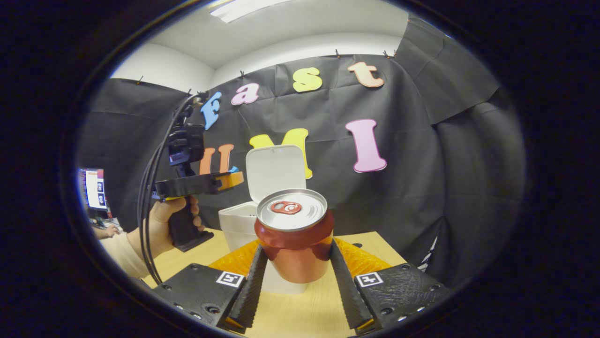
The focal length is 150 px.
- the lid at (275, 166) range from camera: 460 millimetres.
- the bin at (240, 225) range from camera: 268 millimetres.
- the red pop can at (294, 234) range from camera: 86 millimetres.
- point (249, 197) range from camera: 823 millimetres.
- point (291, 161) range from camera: 449 millimetres.
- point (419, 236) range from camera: 550 millimetres.
